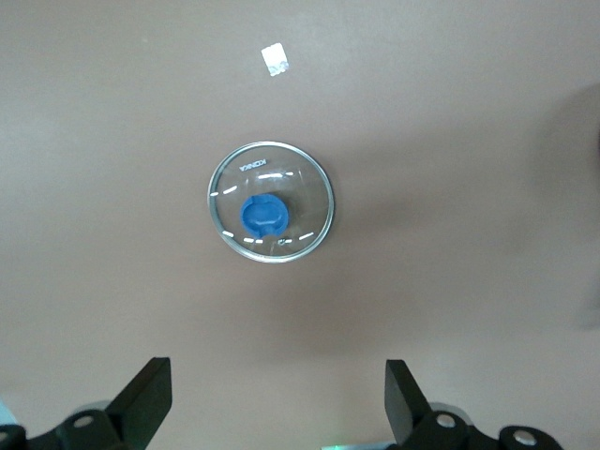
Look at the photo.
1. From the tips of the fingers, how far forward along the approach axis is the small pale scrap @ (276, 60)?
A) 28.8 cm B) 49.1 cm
A)
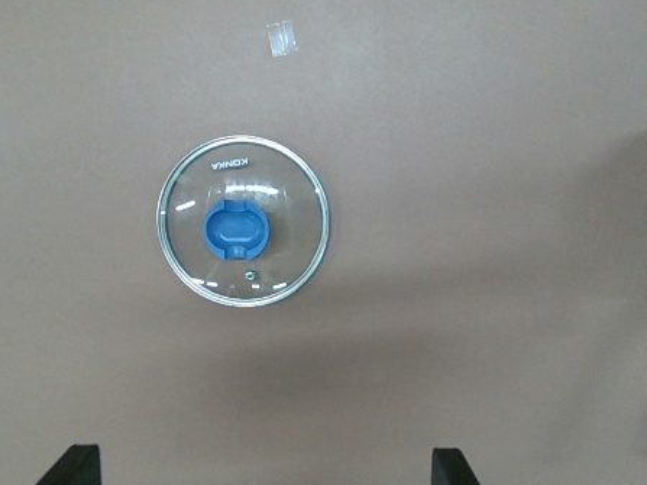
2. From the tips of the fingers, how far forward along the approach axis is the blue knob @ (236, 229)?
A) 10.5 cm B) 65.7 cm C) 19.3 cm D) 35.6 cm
D)
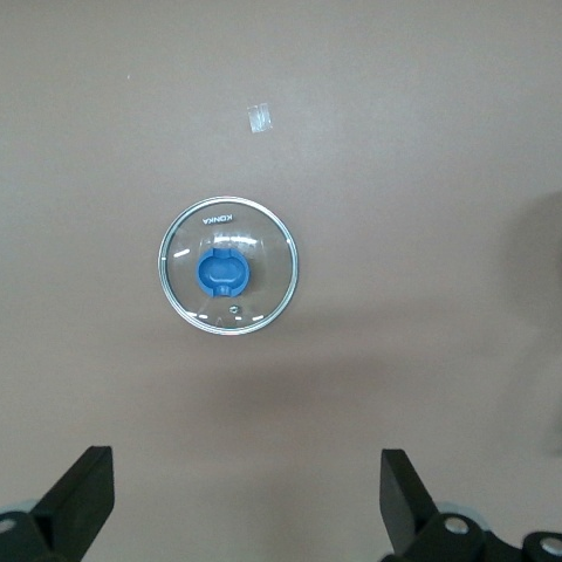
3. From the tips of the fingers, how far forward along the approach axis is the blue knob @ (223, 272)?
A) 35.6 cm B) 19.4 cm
A)
